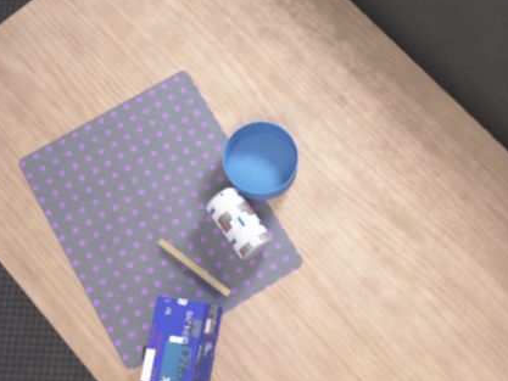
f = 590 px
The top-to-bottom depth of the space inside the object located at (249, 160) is 2.4 inches.
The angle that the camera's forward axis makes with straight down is 14°.
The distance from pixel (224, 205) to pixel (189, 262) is 5.1 inches.
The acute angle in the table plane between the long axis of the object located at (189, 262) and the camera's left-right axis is 38°.
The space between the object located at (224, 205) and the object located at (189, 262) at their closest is 2.3 inches.
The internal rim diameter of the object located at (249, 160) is 5.3 inches.
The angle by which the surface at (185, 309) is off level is 0°.
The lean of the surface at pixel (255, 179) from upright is 90°.
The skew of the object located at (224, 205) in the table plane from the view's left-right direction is 55°.
